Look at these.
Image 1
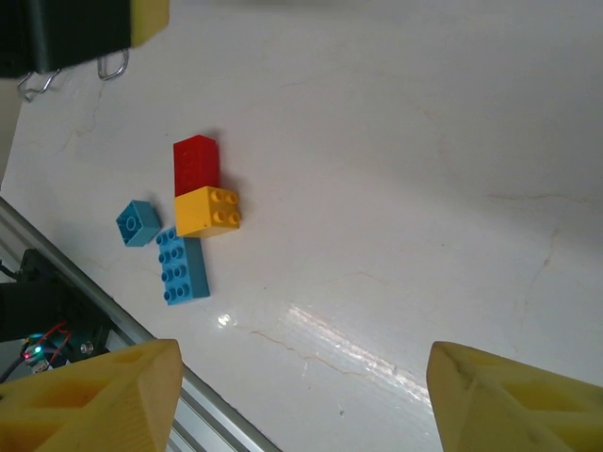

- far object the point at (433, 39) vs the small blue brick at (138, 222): small blue brick at (138, 222)
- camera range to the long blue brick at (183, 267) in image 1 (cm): 30.3
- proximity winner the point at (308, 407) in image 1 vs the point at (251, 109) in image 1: point at (308, 407) in image 1
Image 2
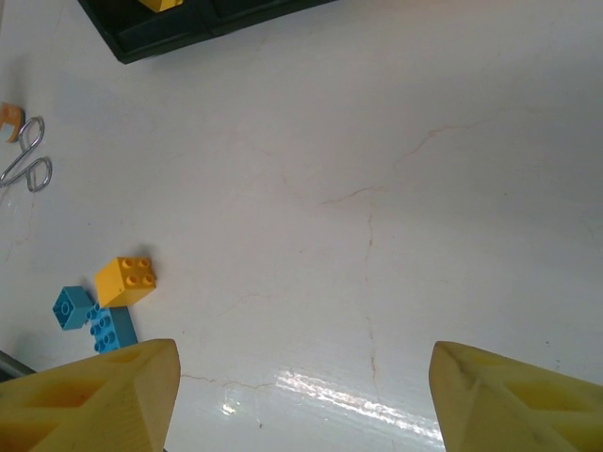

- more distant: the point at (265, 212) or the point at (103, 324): point at (103, 324)
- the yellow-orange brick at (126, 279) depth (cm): 31.6
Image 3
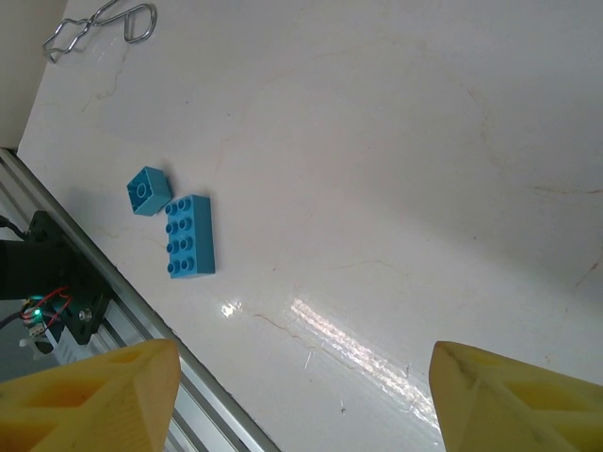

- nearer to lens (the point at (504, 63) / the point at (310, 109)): point at (504, 63)
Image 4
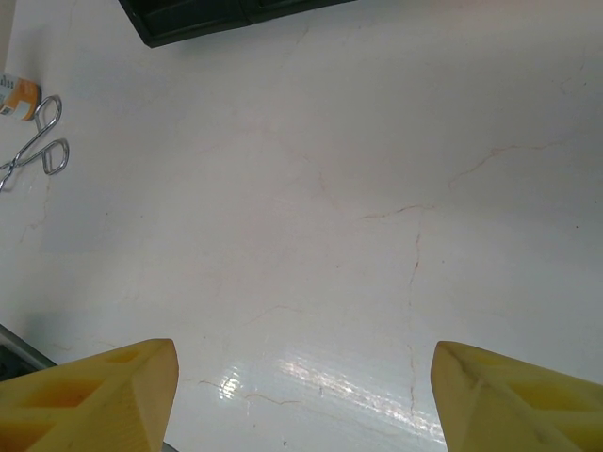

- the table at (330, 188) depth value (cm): 25.3
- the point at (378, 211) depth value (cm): 23.4
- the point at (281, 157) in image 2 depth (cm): 27.9
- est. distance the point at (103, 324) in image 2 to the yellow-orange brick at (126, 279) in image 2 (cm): 5.5
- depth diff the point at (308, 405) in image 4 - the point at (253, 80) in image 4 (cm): -5.2
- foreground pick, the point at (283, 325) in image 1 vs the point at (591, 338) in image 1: point at (591, 338) in image 1
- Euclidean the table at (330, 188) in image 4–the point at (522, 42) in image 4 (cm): 13.6
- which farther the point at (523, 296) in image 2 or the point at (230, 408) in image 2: point at (230, 408) in image 2
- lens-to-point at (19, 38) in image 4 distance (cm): 54.8
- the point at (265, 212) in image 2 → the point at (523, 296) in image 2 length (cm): 17.5
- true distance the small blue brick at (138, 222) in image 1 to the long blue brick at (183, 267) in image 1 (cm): 7.3
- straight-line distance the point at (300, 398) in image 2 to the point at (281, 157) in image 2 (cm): 17.2
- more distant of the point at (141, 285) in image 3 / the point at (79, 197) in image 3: point at (79, 197) in image 3
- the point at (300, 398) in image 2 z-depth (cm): 25.0
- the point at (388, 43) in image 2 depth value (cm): 24.4
